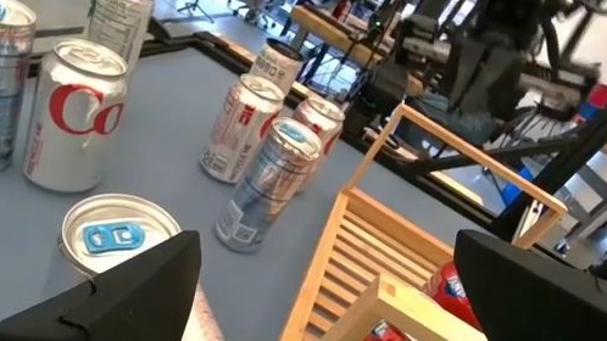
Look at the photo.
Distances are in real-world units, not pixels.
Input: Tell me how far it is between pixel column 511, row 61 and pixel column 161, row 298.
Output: approximately 41cm
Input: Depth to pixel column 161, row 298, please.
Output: approximately 8cm
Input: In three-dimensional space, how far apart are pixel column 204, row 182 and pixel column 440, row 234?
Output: approximately 40cm
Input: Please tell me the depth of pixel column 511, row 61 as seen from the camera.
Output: approximately 39cm
